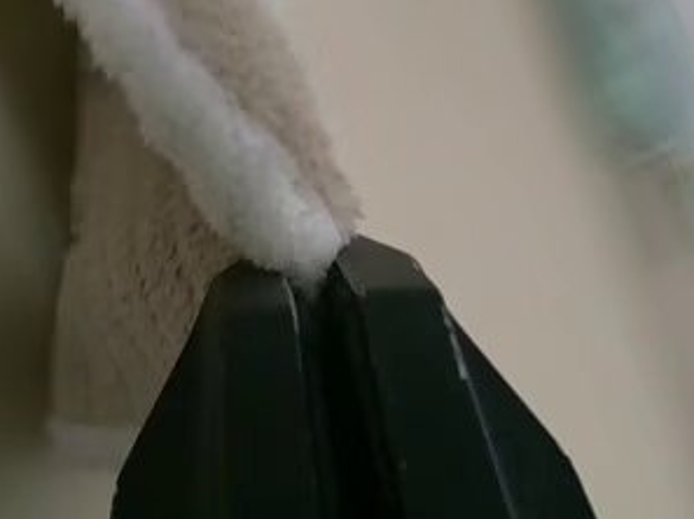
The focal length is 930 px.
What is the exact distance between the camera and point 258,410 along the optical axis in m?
0.066

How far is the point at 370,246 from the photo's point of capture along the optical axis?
0.273 ft

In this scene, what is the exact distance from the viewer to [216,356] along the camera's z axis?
7.1cm

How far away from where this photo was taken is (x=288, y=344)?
0.072 metres

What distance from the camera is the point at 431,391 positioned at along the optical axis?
2.68 inches

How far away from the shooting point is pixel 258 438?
6.4cm

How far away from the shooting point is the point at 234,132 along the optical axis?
8.5 centimetres

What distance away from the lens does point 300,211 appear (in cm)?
8.3

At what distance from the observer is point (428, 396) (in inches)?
2.67
